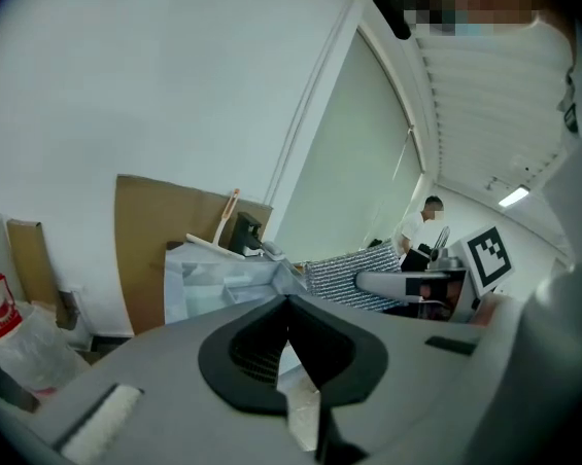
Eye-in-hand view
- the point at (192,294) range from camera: 474 mm
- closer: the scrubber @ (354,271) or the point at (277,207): the scrubber @ (354,271)
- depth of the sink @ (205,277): 507 mm
